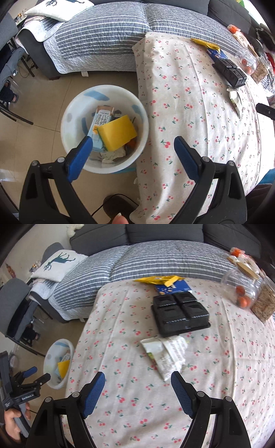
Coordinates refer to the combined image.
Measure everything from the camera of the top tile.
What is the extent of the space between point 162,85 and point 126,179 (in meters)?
0.429

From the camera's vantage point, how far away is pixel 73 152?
0.074m

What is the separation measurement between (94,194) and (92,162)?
0.364 m

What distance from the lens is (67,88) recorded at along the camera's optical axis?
0.618m

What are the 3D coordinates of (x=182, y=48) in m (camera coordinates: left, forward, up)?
(-0.162, 0.278, 0.197)

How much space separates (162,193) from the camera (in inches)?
5.15

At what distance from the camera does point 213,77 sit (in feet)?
0.757

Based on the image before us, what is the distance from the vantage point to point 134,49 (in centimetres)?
38.0

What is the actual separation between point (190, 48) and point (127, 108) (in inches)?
11.57

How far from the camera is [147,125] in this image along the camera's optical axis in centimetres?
19.6

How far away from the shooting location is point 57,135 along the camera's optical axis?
0.487 m

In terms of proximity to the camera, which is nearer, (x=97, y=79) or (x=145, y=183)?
(x=145, y=183)

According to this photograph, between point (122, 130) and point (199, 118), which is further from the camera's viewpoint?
point (122, 130)

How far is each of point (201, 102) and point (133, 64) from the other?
0.386 m

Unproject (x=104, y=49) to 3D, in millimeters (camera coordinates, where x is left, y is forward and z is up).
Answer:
(126, 409, 264)

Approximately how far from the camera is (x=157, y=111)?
0.200 meters

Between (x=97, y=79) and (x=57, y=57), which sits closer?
(x=57, y=57)
